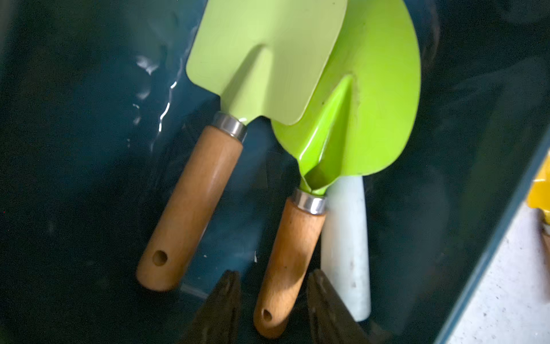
If the arm slides the bright green shovel at (348, 138) to the left in the image, does that move it away from or toward the wooden handle at (170, 248)?
toward
After mirroring the image top-to-bottom, on which side of the gripper, right or left, would the wooden handle at (170, 248) sit?
left
